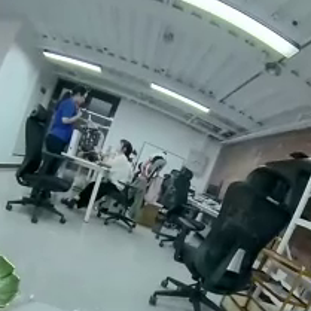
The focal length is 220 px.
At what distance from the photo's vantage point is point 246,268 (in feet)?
4.073

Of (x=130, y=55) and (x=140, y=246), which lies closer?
(x=140, y=246)

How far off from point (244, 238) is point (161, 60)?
3.711 meters

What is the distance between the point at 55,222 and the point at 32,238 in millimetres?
631

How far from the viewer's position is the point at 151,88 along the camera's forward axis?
16.729 feet

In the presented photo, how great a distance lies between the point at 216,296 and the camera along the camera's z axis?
1.711m

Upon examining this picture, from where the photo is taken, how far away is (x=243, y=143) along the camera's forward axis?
4.920 meters

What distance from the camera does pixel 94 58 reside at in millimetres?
4604

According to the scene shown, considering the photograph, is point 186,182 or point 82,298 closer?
point 82,298

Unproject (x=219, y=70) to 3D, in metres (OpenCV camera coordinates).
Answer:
(0.998, -1.401, 3.752)

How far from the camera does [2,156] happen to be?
4.405 m

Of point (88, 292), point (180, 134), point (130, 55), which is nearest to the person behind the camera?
point (88, 292)

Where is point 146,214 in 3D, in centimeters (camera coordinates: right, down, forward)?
(-15.5, 100.2, 378.0)

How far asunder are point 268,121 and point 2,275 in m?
4.970

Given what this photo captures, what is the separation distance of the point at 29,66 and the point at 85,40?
1.307m

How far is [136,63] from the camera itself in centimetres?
465.8

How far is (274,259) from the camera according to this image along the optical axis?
1.310 metres
